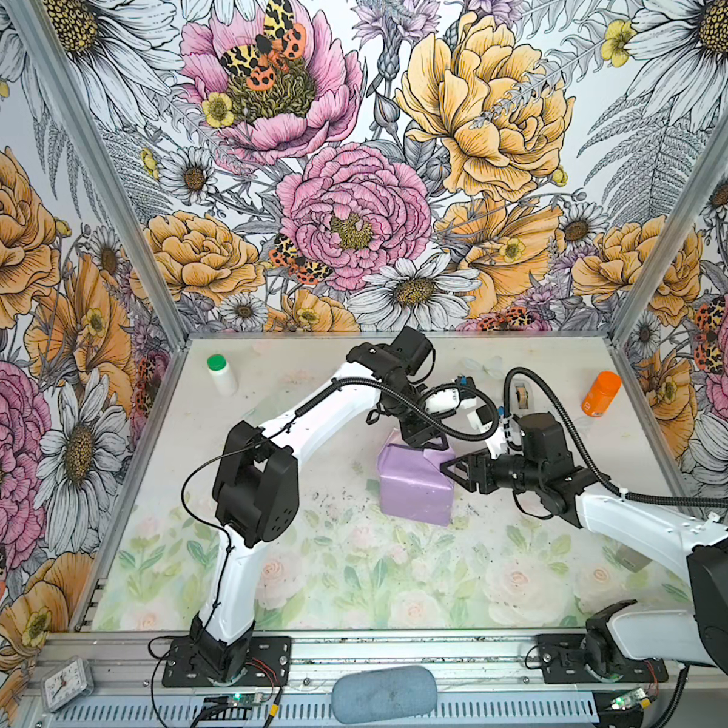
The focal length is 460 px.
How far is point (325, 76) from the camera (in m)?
0.82
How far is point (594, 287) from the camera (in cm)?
118.0
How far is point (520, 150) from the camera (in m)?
0.92
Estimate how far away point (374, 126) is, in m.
0.89
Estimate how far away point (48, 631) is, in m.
0.78
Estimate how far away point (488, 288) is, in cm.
117.5
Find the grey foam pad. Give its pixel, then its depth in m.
(400, 691), 0.697 m
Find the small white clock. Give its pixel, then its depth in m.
(72, 682), 0.715 m
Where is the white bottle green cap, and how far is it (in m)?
(220, 371), 1.055 m
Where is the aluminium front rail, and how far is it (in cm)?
(69, 660), 73.3 cm
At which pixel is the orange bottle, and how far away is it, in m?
(603, 390), 1.018 m
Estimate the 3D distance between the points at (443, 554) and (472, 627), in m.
0.13
